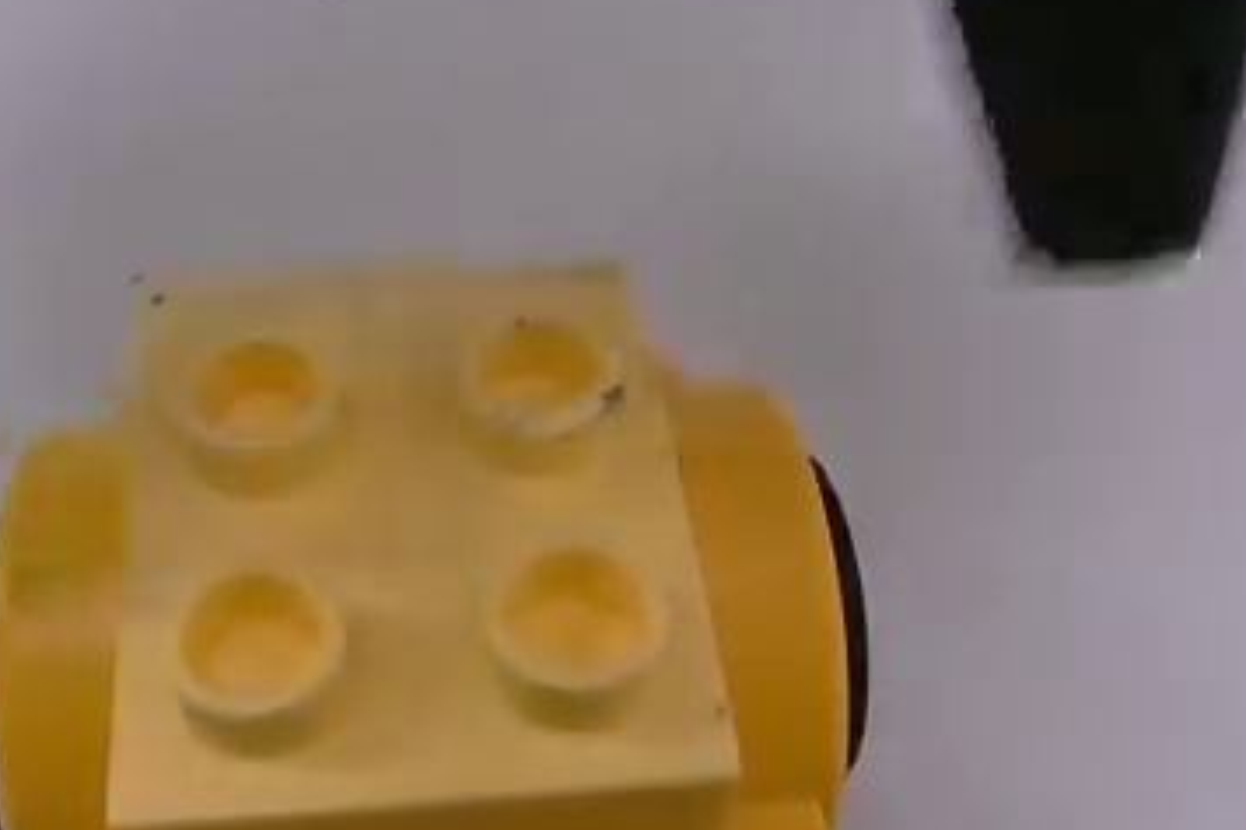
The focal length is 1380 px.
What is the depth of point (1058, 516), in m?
0.13
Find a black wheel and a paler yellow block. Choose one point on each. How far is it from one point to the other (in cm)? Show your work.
Black wheel: at (834, 516), depth ≈ 9.6 cm
Paler yellow block: at (425, 698), depth ≈ 7.3 cm
Difference across the image ≈ 2.9 cm
Depth difference = 9.6 − 7.3 = 2.3 cm
Total distance = √(difference across the image² + depth difference²) = √(2.9² + 2.3²) = 3.7 cm
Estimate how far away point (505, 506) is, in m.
0.08
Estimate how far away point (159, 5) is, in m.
0.19
